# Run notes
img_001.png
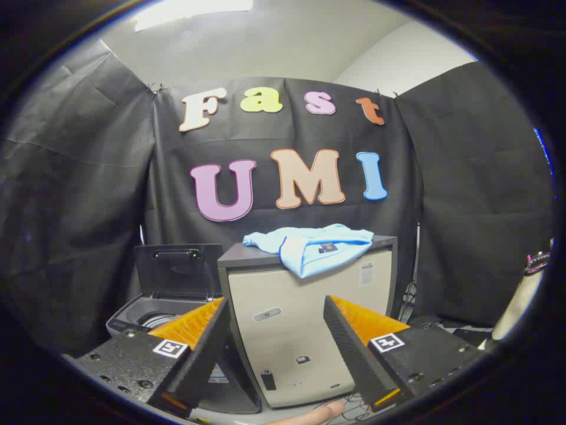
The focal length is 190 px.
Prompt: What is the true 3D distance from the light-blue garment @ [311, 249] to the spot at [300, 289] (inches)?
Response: 3.6

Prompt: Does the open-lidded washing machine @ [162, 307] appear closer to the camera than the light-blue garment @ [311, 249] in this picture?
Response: No

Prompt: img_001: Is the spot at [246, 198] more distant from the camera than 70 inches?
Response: No

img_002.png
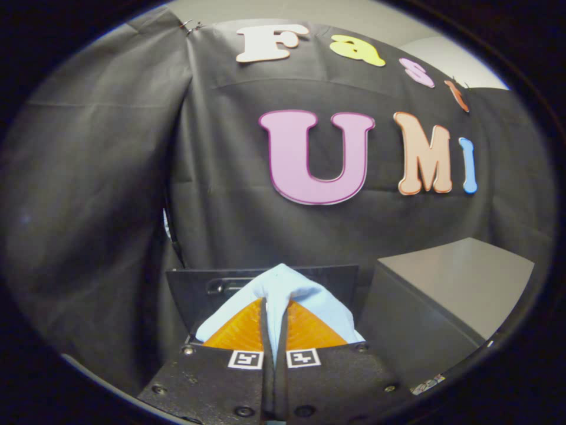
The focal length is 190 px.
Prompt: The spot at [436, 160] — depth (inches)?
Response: 19.5

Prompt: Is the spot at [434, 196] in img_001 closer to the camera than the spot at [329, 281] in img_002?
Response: No

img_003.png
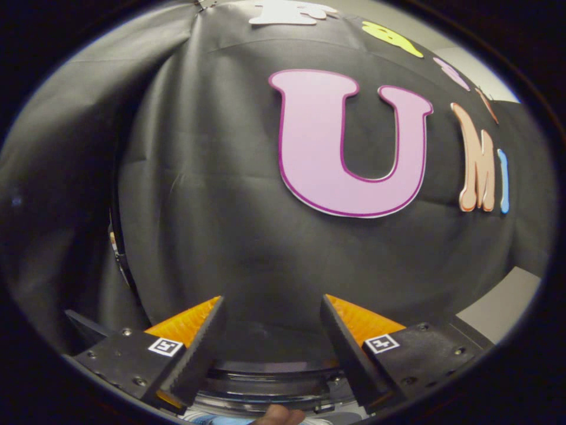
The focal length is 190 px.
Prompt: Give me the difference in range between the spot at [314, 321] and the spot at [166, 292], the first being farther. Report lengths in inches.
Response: 3.8

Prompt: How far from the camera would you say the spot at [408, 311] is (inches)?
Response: 14.0

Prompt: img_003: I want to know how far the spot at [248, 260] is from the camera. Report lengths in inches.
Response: 13.0

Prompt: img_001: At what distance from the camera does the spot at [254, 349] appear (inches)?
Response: 12.5

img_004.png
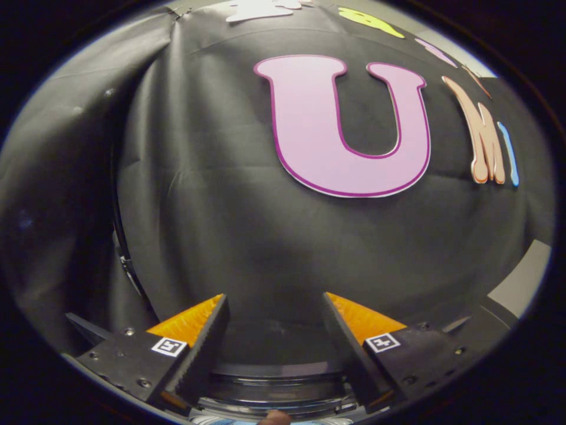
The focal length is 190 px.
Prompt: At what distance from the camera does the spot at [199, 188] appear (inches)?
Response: 11.5

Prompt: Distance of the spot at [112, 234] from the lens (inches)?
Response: 9.3

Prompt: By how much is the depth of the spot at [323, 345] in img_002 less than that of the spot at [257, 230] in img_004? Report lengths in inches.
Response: 9.4

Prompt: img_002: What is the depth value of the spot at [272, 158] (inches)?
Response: 19.8

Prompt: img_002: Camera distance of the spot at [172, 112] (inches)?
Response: 14.4

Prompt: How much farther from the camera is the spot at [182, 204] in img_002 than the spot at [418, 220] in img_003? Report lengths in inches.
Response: 5.4

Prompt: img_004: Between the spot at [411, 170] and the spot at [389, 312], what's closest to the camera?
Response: spot at [411, 170]

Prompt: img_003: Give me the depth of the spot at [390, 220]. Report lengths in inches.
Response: 12.4

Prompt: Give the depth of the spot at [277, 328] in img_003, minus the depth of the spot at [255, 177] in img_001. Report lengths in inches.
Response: -18.6

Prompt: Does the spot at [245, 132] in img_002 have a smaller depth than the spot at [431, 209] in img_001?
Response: Yes

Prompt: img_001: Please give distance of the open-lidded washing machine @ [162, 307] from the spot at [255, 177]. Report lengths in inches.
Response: 28.1

